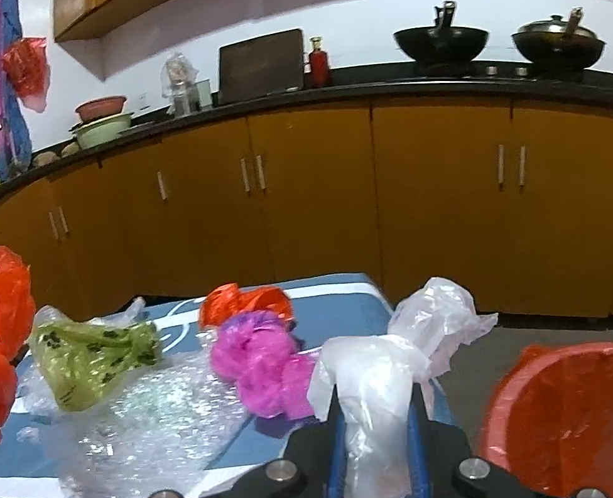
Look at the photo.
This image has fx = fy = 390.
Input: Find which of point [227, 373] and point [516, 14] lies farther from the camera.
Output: point [516, 14]
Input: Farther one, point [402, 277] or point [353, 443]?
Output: point [402, 277]
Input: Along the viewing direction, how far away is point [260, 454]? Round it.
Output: 27 cm
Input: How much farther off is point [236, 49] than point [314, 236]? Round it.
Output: 38 cm
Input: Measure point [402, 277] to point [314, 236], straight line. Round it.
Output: 30 cm
